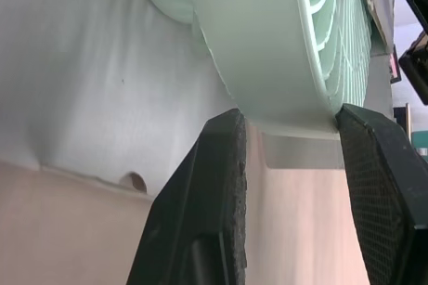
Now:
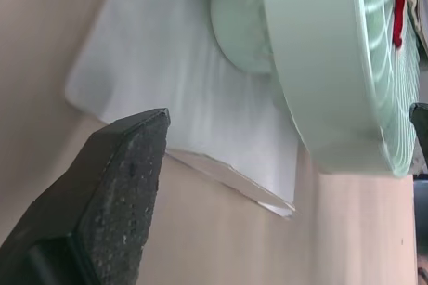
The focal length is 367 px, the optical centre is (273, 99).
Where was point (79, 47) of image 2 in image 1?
out of view
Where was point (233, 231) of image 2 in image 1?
hidden
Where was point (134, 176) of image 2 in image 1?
on the gripper
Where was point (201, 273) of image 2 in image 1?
out of view
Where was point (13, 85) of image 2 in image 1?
out of view
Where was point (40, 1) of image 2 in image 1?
out of view
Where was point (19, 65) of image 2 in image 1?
out of view
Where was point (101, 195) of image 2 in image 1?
on the gripper
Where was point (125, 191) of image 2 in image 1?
on the gripper
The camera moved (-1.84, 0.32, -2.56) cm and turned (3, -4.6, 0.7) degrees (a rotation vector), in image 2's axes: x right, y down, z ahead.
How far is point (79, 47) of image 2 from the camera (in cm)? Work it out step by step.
Match in image 1: out of view, so can't triangulate
Depth by eye ≈ 10.2 cm
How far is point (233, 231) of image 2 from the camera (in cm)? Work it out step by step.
Match in image 1: hidden, so can't triangulate
Depth by eye ≈ 16.5 cm
